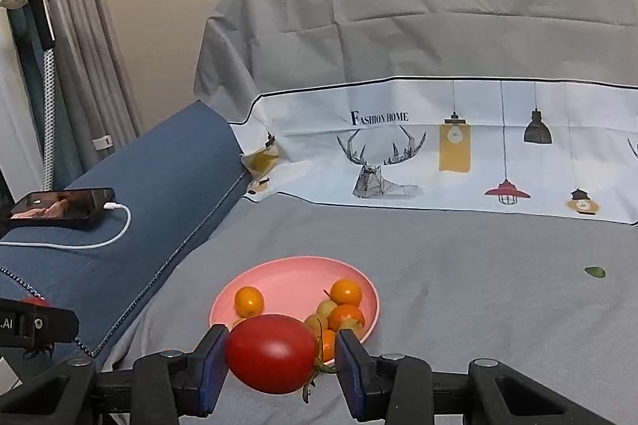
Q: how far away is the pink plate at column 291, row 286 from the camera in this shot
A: 54.7 cm
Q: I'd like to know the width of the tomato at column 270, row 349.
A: 2.9 cm
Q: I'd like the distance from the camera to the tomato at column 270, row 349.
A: 12.9 cm
